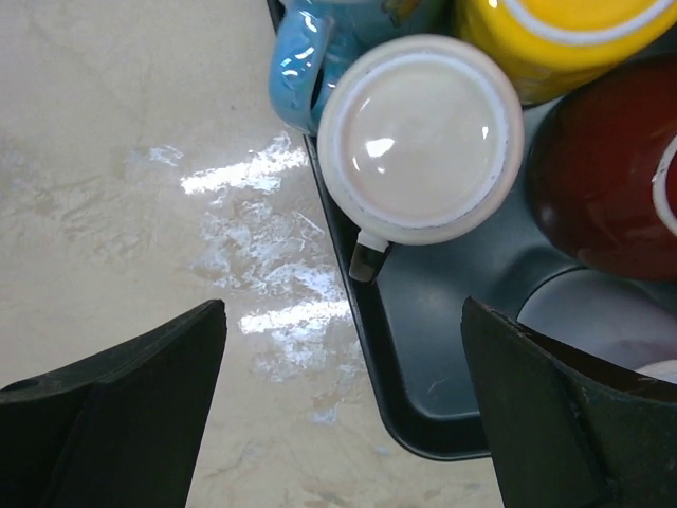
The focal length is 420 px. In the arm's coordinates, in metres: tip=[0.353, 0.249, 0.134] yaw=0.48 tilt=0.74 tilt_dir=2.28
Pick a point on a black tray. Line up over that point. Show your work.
Black tray: pixel (407, 314)
Where the gripper would land: (368, 277)
Error right in the picture ≈ 0.015 m
Error up in the picture ≈ -0.037 m
Picture right, in the arm's axes = (cos(yaw), sin(yaw)) = (cos(0.48), sin(0.48)) = (0.887, 0.462)
Picture up, in the arm's axes = (-sin(yaw), cos(yaw)) = (-0.462, 0.887)
Move = error right × picture right + error up × picture up = 0.015 × (0.887, 0.462) + (-0.037) × (-0.462, 0.887) = (0.030, -0.026) m
Target = tip + move = (0.353, 0.249) + (0.030, -0.026) = (0.383, 0.223) m
Distance to move = √(0.030² + (-0.026)²) = 0.040 m
Lined up before moving (within 0.02 m)? 0.040 ≥ 0.02, so no
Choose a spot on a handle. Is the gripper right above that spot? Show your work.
Handle: pixel (370, 253)
Where the gripper would land: (368, 277)
Error right in the picture ≈ 0.002 m
Error up in the picture ≈ 0.013 m
Picture right, in the arm's axes = (cos(yaw), sin(yaw)) = (cos(0.48), sin(0.48)) = (0.887, 0.462)
Picture up, in the arm's axes = (-sin(yaw), cos(yaw)) = (-0.462, 0.887)
Move = error right × picture right + error up × picture up = 0.002 × (0.887, 0.462) + 0.013 × (-0.462, 0.887) = (-0.004, 0.012) m
Target = tip + move = (0.353, 0.249) + (-0.004, 0.012) = (0.349, 0.261) m
Distance to move = √((-0.004)² + 0.012²) = 0.013 m
Lined up (within 0.02 m)? 0.013 < 0.02, so yes
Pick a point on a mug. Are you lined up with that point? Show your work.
Mug: pixel (421, 134)
Where the gripper would land: (368, 277)
Error right in the picture ≈ 0.025 m
Error up in the picture ≈ 0.064 m
Picture right, in the arm's axes = (cos(yaw), sin(yaw)) = (cos(0.48), sin(0.48)) = (0.887, 0.462)
Picture up, in the arm's axes = (-sin(yaw), cos(yaw)) = (-0.462, 0.887)
Move = error right × picture right + error up × picture up = 0.025 × (0.887, 0.462) + 0.064 × (-0.462, 0.887) = (-0.007, 0.068) m
Target = tip + move = (0.353, 0.249) + (-0.007, 0.068) = (0.346, 0.317) m
Distance to move = √((-0.007)² + 0.068²) = 0.068 m
Lined up (within 0.02 m)? 0.068 ≥ 0.02, so no
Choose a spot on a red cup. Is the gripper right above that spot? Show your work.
Red cup: pixel (603, 158)
Where the gripper would land: (368, 277)
Error right in the picture ≈ 0.102 m
Error up in the picture ≈ 0.056 m
Picture right, in the arm's axes = (cos(yaw), sin(yaw)) = (cos(0.48), sin(0.48)) = (0.887, 0.462)
Picture up, in the arm's axes = (-sin(yaw), cos(yaw)) = (-0.462, 0.887)
Move = error right × picture right + error up × picture up = 0.102 × (0.887, 0.462) + 0.056 × (-0.462, 0.887) = (0.065, 0.097) m
Target = tip + move = (0.353, 0.249) + (0.065, 0.097) = (0.418, 0.346) m
Distance to move = √(0.065² + 0.097²) = 0.117 m
Lined up (within 0.02 m)? 0.117 ≥ 0.02, so no
